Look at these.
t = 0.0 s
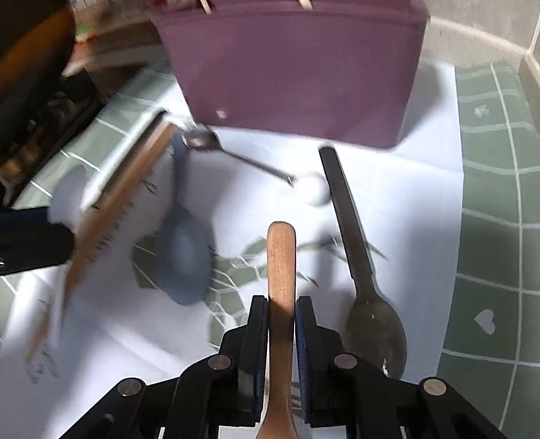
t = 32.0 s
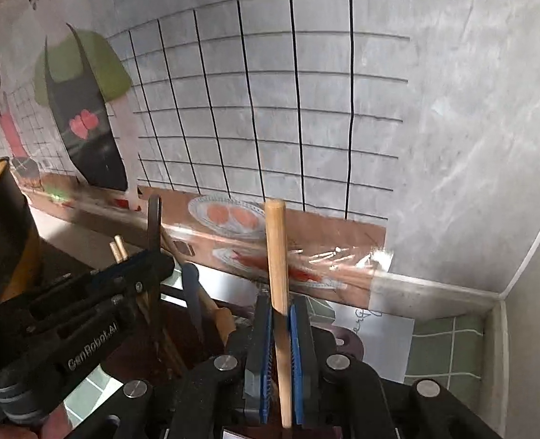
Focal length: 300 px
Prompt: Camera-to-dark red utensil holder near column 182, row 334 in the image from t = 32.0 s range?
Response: The distance from the camera to the dark red utensil holder near column 182, row 334 in the image from t = 32.0 s is 22.5 cm.

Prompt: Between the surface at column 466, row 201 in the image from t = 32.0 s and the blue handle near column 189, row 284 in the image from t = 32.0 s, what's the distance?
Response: Going straight from the surface at column 466, row 201 in the image from t = 32.0 s to the blue handle near column 189, row 284 in the image from t = 32.0 s covers 22.1 cm.

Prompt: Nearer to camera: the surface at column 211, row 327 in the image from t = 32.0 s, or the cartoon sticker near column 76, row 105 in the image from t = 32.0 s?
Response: In the comparison between the surface at column 211, row 327 in the image from t = 32.0 s and the cartoon sticker near column 76, row 105 in the image from t = 32.0 s, the closer to the camera is the surface at column 211, row 327 in the image from t = 32.0 s.

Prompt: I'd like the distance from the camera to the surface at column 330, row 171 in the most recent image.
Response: The z-distance from the camera to the surface at column 330, row 171 in the most recent image is 23.8 cm.

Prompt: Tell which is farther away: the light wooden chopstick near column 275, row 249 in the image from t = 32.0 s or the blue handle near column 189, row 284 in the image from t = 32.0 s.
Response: Of the light wooden chopstick near column 275, row 249 in the image from t = 32.0 s and the blue handle near column 189, row 284 in the image from t = 32.0 s, the camera is farther from the blue handle.

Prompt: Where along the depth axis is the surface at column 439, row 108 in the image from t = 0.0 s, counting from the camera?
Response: Looking through the camera, the surface at column 439, row 108 in the image from t = 0.0 s is about 22.5 cm away.

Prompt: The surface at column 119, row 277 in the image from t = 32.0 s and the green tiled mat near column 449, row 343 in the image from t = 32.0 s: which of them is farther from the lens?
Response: Of the surface at column 119, row 277 in the image from t = 32.0 s and the green tiled mat near column 449, row 343 in the image from t = 32.0 s, the more distant from the viewpoint is the green tiled mat near column 449, row 343 in the image from t = 32.0 s.

